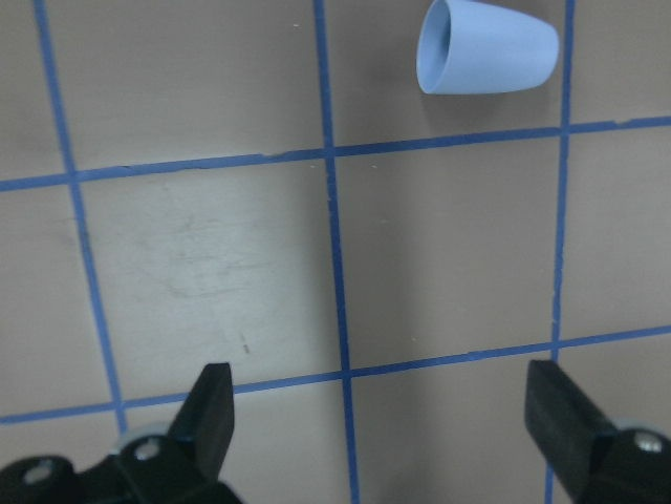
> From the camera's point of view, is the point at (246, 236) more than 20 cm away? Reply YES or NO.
YES.
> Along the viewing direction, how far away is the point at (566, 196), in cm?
51.0 cm.
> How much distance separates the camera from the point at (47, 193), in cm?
36.6 cm.
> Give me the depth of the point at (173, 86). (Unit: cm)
37.5 cm.
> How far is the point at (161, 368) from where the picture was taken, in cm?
41.9 cm.
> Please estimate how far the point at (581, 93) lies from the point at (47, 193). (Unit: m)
0.491 m.
